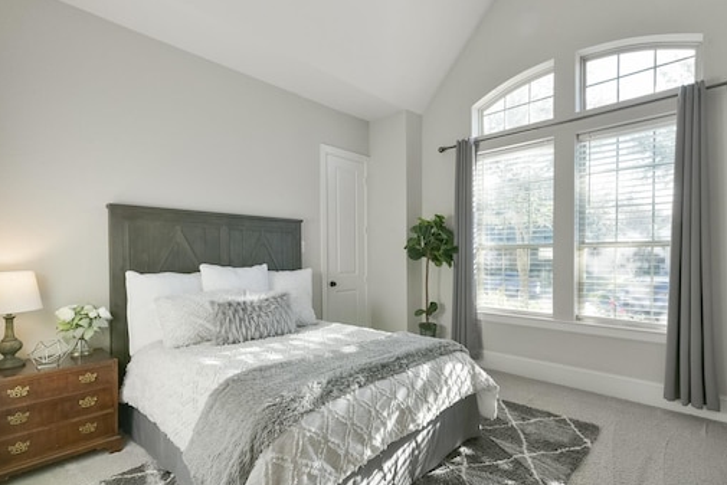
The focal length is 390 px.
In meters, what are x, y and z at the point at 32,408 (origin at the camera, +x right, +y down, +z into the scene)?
(-1.80, 0.91, 2.22)

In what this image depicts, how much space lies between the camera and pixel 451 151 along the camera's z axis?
170 inches

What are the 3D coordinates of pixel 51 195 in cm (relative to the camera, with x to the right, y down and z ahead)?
(-205, -31, 274)

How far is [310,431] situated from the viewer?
1.53 m

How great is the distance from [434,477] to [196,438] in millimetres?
1251

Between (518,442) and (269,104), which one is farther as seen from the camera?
(269,104)

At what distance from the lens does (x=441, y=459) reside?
7.18 ft

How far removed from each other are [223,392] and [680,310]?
3134 mm

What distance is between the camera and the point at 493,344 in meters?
3.94

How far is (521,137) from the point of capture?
3743 millimetres

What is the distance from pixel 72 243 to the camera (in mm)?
2799

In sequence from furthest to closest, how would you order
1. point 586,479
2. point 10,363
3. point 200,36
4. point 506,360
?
1. point 506,360
2. point 200,36
3. point 10,363
4. point 586,479

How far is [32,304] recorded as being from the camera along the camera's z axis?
237 centimetres

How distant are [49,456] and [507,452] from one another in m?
2.64

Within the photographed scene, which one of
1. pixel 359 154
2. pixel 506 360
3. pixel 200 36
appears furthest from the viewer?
pixel 359 154

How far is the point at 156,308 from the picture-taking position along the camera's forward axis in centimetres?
270

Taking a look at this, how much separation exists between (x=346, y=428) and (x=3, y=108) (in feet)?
9.40

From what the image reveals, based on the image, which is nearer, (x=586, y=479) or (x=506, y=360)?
(x=586, y=479)

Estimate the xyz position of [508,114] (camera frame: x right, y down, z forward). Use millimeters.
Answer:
(1539, -1332, 3990)

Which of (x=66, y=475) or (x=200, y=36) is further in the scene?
(x=200, y=36)

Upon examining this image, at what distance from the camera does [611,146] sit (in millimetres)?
3204

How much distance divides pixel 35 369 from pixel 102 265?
2.65ft

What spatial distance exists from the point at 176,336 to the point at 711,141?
3965 millimetres
